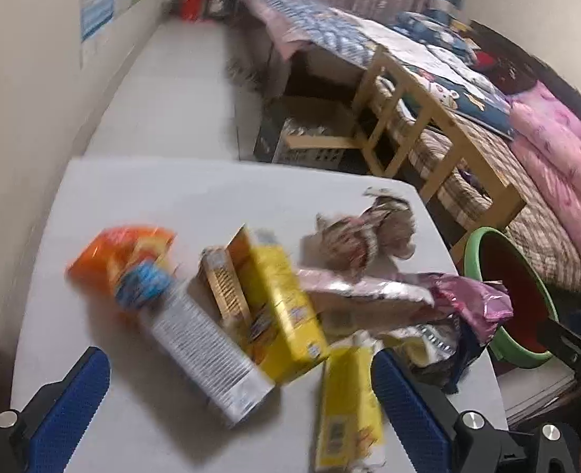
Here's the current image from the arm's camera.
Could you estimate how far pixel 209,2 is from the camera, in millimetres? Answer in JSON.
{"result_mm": 2333}
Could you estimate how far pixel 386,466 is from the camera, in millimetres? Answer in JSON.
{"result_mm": 241}
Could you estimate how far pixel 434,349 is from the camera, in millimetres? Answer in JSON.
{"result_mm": 261}
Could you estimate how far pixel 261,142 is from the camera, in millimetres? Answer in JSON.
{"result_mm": 1139}
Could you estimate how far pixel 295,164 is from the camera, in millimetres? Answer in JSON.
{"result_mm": 1150}
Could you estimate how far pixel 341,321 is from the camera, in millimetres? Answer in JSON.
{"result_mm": 315}
